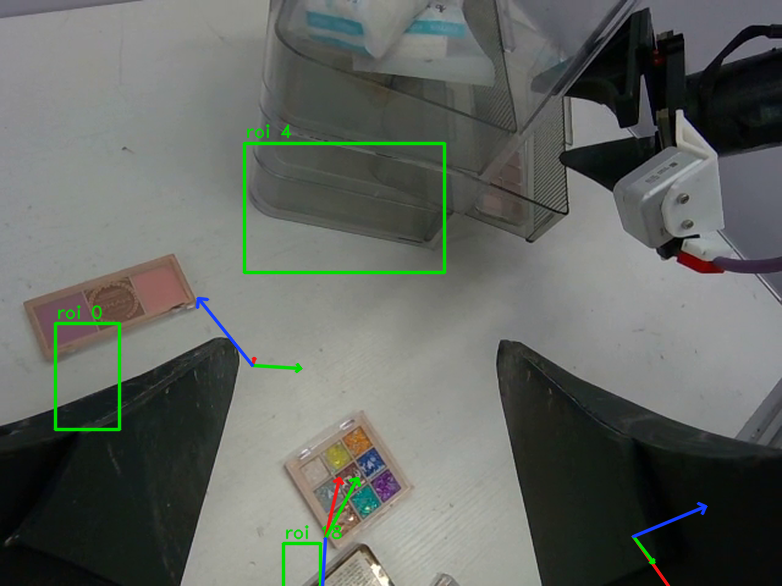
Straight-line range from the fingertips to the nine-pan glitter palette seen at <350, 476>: 9 inches.
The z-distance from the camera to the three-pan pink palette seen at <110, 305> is 14 inches.
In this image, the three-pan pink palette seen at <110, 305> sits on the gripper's left.
